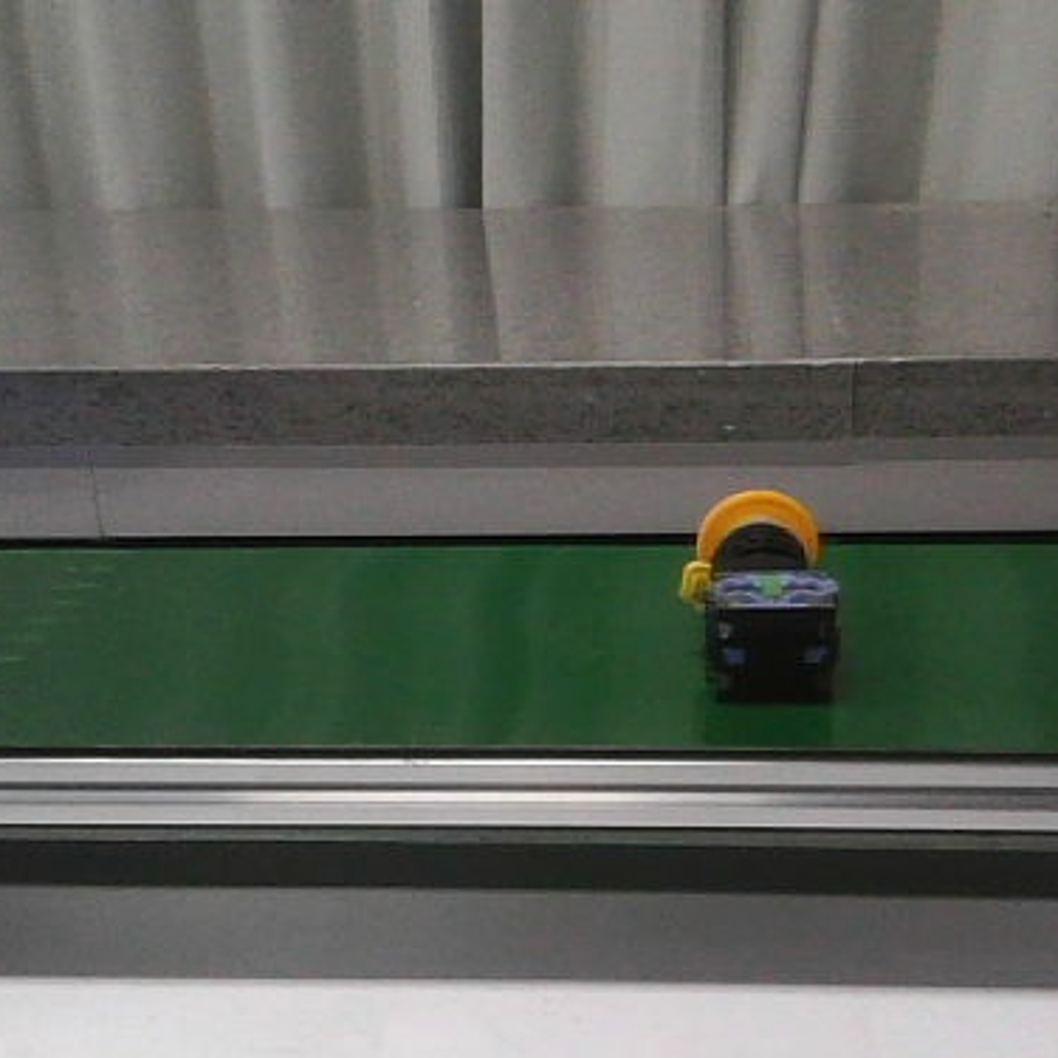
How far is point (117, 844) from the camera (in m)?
0.446
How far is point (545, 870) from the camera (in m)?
0.431
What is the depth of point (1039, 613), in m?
0.429
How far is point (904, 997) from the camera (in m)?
0.370
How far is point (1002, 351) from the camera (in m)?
0.639
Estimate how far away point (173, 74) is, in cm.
123.8
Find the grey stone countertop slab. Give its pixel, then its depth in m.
(23, 328), 1.315 m
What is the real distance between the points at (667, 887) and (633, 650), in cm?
7.2
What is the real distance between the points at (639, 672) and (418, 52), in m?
0.995
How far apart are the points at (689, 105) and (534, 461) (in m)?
0.637
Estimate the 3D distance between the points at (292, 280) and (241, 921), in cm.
98.7
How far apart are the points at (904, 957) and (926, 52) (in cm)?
106.3
